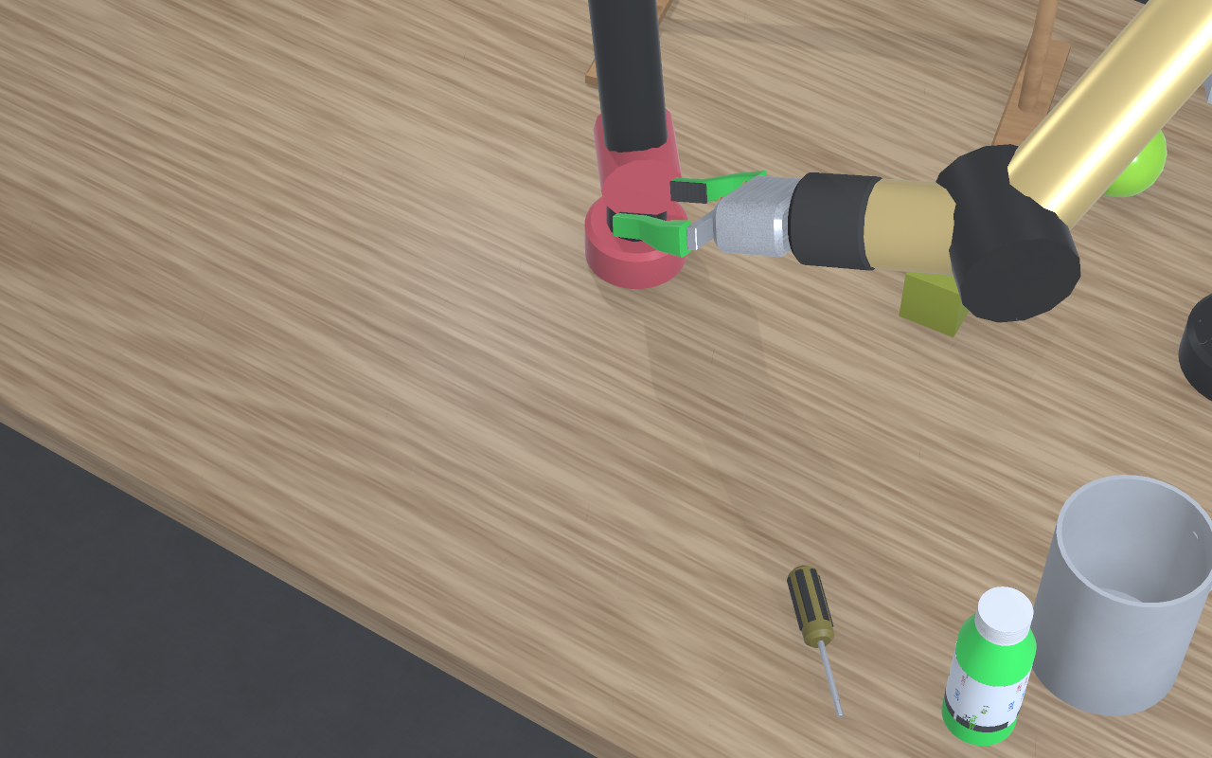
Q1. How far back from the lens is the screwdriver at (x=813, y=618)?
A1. about 1.29 m

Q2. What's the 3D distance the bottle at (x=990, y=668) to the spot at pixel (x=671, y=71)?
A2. about 0.60 m

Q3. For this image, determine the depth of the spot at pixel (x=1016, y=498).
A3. about 1.37 m

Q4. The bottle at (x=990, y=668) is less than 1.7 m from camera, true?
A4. yes

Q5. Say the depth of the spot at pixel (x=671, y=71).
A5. about 1.62 m

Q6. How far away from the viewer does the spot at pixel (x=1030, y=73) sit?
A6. about 1.55 m

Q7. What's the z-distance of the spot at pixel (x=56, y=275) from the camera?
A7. about 1.49 m

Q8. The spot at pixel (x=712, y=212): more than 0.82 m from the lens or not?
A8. yes

